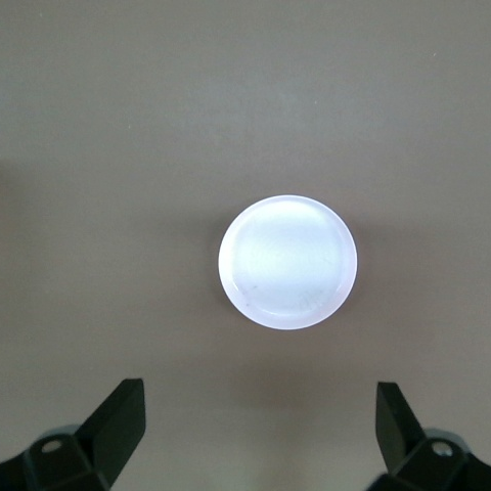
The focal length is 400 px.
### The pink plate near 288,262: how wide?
7.3 inches or so.

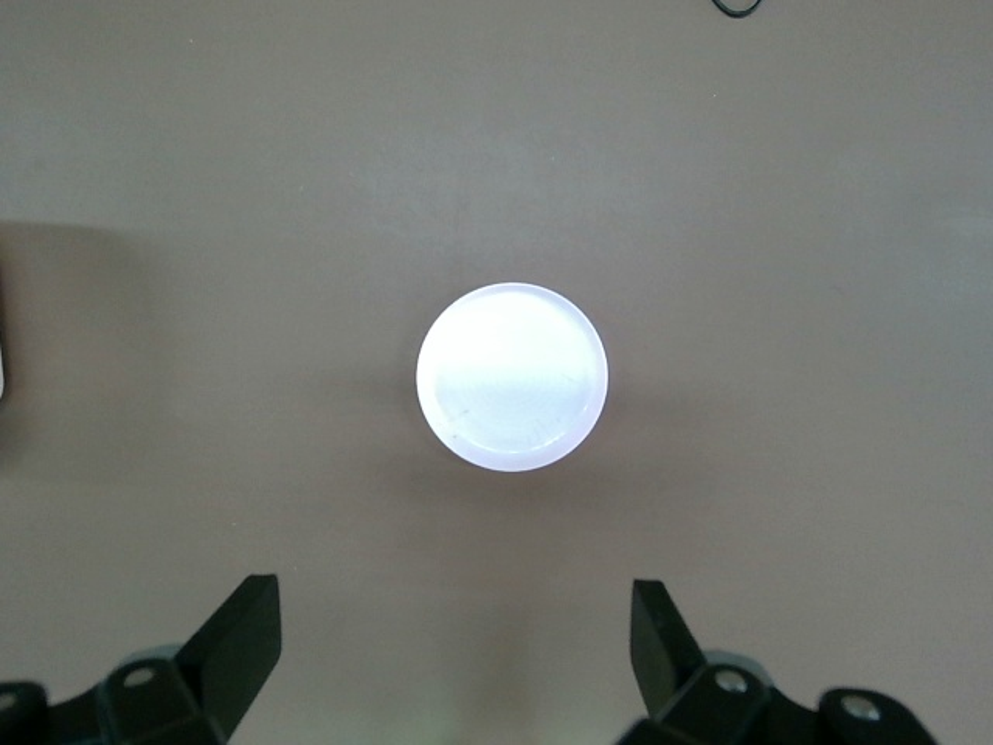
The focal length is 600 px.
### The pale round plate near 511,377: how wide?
7.3 inches or so.

